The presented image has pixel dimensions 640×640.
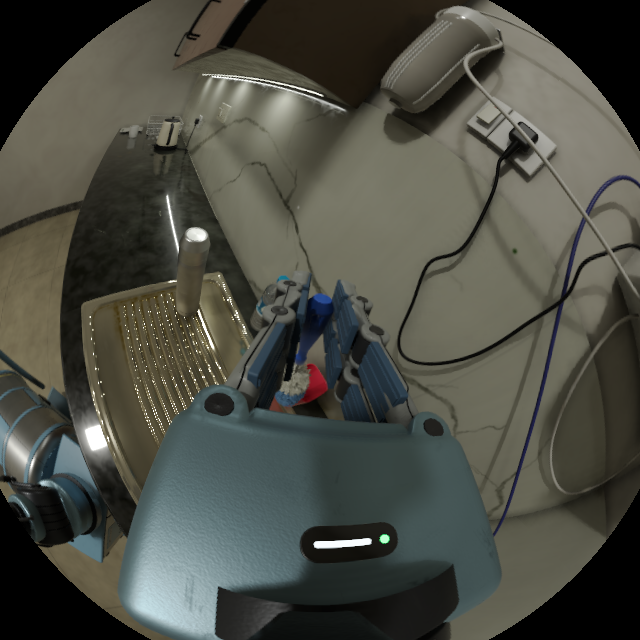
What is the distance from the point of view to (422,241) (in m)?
0.30

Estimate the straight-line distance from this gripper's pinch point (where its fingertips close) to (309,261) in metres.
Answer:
0.35

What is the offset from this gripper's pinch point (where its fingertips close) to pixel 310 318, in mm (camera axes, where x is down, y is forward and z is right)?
(1, 2, -5)

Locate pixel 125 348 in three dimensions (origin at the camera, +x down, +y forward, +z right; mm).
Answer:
(69, 379, -474)

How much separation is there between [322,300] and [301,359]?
0.10 meters

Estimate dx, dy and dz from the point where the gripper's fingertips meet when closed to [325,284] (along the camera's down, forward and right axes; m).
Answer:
(-0.074, 0.314, 0.014)

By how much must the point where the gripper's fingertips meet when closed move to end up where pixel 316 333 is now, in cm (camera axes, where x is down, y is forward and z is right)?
(1.2, 1.8, -0.1)

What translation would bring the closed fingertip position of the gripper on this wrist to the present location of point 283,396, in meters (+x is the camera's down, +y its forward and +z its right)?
(0.114, 0.156, -0.052)

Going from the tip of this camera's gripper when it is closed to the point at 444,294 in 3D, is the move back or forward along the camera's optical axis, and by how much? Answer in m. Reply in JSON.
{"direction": "forward", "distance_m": 0.148}

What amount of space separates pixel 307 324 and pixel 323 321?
13 millimetres

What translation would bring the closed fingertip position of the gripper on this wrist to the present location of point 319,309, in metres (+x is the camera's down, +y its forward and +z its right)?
(-0.005, -0.007, 0.001)

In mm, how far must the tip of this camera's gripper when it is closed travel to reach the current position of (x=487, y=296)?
266

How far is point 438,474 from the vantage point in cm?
3.9

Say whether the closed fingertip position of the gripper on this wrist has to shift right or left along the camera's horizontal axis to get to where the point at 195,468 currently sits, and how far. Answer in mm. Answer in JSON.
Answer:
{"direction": "left", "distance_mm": 22}

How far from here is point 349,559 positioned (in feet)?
0.07

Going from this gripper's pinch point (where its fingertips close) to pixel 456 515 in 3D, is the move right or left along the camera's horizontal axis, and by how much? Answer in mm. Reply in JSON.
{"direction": "right", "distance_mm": 34}

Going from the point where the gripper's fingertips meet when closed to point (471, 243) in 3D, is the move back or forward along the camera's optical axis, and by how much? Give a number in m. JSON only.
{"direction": "forward", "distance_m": 0.098}

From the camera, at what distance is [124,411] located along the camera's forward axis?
0.31 meters

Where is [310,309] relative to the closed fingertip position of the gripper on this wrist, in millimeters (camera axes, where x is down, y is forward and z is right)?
(-5, -5, -5)
